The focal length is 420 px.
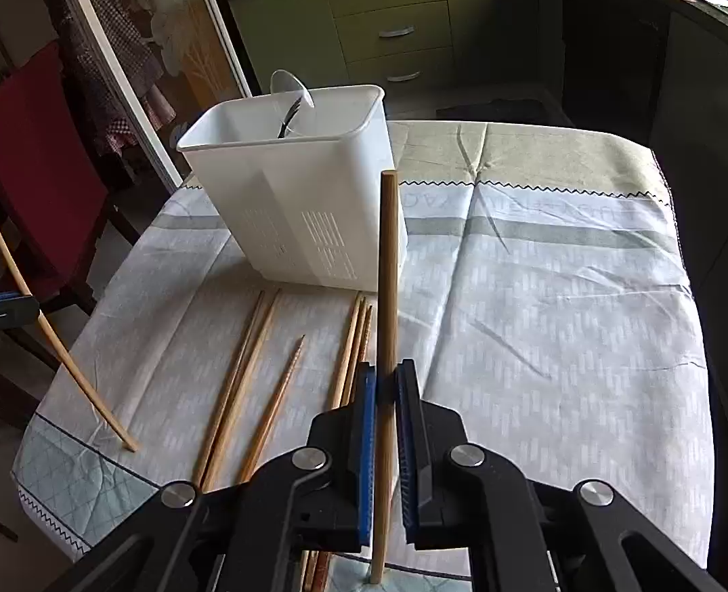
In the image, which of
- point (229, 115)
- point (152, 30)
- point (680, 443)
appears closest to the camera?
point (680, 443)

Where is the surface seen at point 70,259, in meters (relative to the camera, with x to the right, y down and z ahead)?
(-0.852, -0.094, 0.987)

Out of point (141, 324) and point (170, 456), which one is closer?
point (170, 456)

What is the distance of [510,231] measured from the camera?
1.167 feet

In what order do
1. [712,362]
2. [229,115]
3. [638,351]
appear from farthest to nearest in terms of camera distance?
[712,362]
[229,115]
[638,351]

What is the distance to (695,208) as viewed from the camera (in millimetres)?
778

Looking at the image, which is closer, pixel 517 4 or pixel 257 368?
pixel 257 368

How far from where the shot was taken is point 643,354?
261 millimetres

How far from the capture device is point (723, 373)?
0.73 meters

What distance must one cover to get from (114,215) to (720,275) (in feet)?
5.98

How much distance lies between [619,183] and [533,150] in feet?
0.35

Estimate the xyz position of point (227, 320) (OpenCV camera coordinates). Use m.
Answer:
(-0.125, 0.023, 0.369)

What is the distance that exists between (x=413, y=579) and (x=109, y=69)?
1.04 metres

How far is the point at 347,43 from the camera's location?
1533 mm

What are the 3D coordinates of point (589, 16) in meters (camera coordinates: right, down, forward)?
(0.727, -0.900, 0.980)

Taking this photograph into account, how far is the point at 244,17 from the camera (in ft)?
4.56

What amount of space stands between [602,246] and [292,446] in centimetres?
30.6

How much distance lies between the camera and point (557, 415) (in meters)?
0.26

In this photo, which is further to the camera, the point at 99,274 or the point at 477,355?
the point at 99,274

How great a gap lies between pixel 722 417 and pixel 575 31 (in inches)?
51.81

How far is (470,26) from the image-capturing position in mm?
1456

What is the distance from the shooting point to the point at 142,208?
6.155ft

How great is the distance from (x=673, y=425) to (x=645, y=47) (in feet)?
3.45
